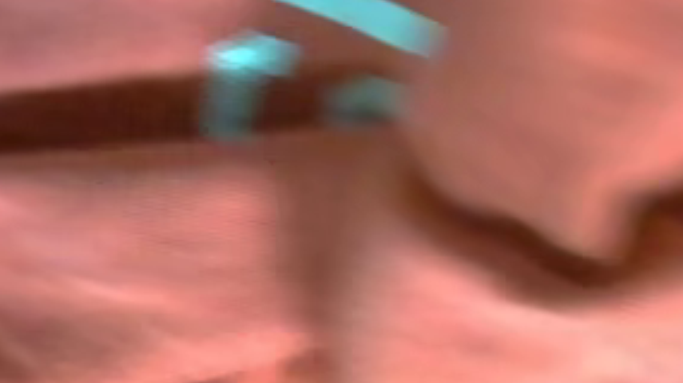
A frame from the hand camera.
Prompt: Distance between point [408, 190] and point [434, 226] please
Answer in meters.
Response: Close to 0.009 meters.

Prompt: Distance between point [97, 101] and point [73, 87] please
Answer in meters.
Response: Close to 0.005 meters.

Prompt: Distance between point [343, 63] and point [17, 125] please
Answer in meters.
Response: Close to 0.065 meters.

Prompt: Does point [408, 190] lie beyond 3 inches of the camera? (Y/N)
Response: Y.

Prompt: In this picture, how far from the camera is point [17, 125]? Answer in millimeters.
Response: It's about 166 millimeters away.

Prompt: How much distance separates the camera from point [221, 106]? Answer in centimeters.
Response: Approximately 16.2 centimeters.

